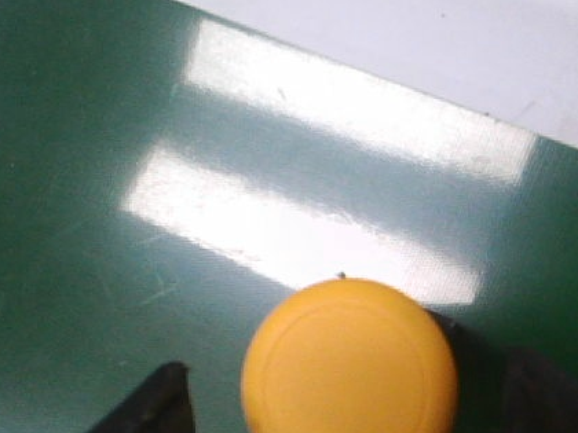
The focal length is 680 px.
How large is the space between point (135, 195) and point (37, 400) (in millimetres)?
67

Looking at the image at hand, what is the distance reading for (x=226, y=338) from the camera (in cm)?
20.0

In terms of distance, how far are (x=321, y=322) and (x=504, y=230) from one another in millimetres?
80

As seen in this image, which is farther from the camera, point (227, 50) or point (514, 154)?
point (227, 50)

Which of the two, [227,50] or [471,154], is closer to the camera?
[471,154]

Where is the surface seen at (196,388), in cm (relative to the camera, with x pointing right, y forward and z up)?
(-2.7, 19.9, -5.0)

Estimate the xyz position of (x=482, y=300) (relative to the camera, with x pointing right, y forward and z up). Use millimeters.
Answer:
(54, 185, -23)

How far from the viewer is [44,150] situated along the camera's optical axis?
224 millimetres

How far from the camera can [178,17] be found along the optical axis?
0.221 metres

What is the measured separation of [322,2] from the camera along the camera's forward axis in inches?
11.35

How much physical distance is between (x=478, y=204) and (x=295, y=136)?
2.29 inches

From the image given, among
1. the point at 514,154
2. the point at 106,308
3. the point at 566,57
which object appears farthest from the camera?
the point at 566,57

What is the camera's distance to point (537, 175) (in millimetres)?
187

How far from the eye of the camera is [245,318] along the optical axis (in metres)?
0.200

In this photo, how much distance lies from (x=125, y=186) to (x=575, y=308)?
0.138 m

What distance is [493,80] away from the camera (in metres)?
0.266

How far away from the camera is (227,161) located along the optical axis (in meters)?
0.210

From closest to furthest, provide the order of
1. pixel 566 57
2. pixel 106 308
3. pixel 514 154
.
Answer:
pixel 514 154
pixel 106 308
pixel 566 57

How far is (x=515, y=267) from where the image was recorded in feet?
0.605

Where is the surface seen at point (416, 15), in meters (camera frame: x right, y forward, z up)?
(0.053, 0.278, 0.083)

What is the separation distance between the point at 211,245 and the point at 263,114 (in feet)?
0.141

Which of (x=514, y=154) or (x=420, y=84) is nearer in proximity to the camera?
(x=514, y=154)

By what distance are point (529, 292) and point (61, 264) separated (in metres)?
0.140
